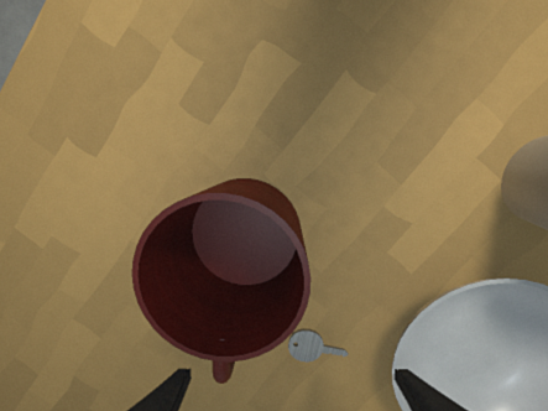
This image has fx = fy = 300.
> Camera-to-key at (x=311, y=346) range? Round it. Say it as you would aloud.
Nine inches.
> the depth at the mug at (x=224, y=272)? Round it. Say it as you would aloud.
Nine inches.
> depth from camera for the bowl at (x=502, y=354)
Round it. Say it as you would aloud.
Nine inches.
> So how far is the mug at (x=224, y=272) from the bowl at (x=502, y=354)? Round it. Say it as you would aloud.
Nine inches.
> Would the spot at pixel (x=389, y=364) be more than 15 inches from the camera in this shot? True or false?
False.
